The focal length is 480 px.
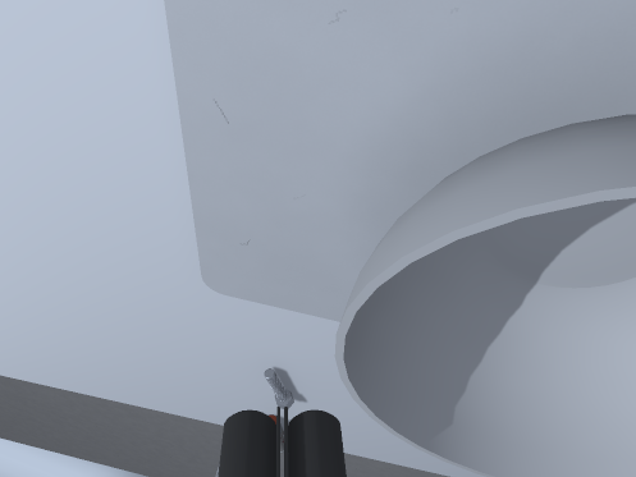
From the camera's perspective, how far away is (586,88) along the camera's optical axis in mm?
160

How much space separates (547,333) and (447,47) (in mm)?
145

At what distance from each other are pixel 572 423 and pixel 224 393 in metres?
0.269

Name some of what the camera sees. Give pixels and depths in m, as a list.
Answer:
- bolt (279, 389): 0.361 m
- bowl (541, 315): 0.233 m

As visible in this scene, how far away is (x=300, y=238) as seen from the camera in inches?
9.49

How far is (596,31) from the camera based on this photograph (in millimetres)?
146

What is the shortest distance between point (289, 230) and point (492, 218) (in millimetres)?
138

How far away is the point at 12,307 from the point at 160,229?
0.204m

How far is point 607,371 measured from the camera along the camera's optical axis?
0.744 feet

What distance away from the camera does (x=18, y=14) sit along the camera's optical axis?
7.00 inches

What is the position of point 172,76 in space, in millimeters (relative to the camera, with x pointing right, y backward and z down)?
(-58, -186, -65)

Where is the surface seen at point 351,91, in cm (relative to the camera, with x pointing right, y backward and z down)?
(1.2, -17.5, -5.4)

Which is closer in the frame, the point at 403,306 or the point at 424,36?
the point at 424,36

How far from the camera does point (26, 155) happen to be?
0.779 feet

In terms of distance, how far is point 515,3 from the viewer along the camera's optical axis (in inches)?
5.68

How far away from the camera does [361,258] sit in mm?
243
